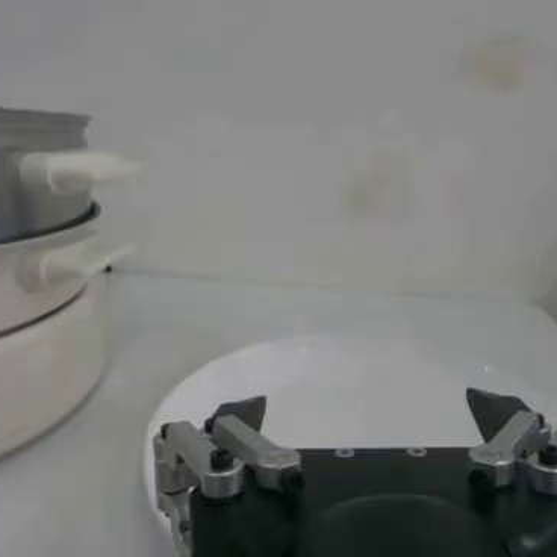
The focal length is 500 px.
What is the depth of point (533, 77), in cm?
63.2
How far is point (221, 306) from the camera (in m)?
0.622
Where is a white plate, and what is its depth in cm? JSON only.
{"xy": [333, 380], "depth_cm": 45.8}
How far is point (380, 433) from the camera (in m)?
0.391
